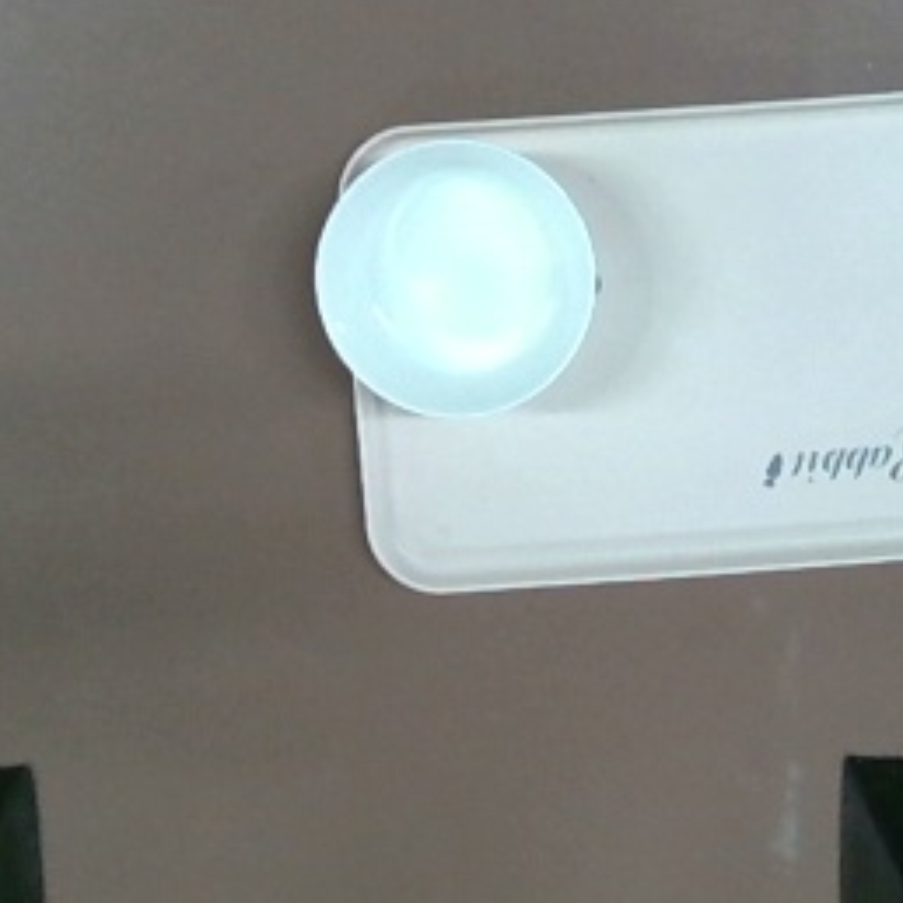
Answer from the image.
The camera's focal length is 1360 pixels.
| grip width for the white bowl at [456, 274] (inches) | 4.7 |
